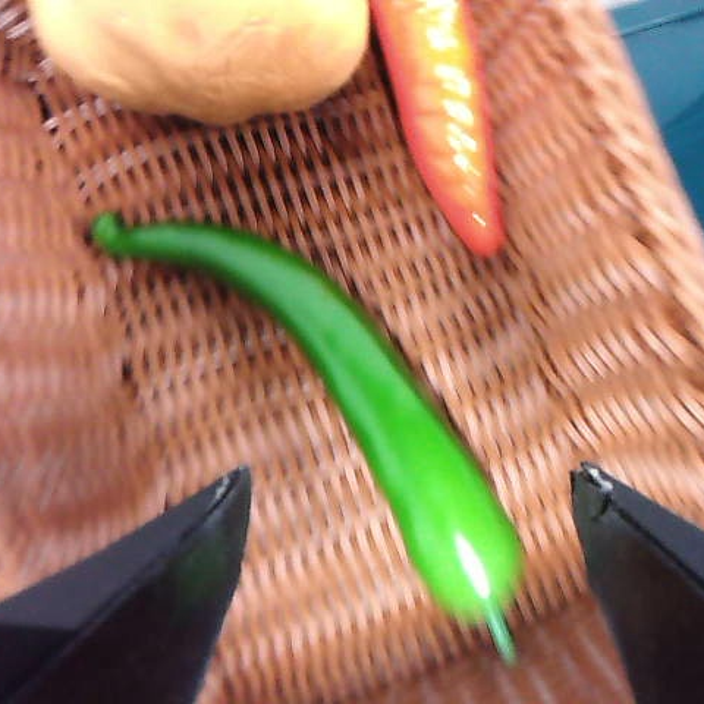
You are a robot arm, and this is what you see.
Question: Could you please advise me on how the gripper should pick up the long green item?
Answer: Close the jaws gently around the middle of its curved body, keeping clear of the thin tips.

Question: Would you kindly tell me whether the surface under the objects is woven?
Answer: Yes, the objects are resting on a woven, wicker-like surface.

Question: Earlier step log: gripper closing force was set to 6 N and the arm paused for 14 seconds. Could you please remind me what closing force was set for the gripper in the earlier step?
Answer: 6 N

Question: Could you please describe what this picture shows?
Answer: A gripper's two dark jaws are open over a brown woven surface holding a long, curved green pepper-like item, with a shiny orange-red tapered item and a rounded yellow-orange object partly in view beyond it.

Question: The yellow fruit at pixel (204, 50): how far in front of the fingers, along the direction the hand points?
Answer: 81 mm

Question: How should I move — left/right, up/down — so the gripper aims at the yellow fruit at pixel (204, 50)?
Answer: left: 56 mm, up: 85 mm

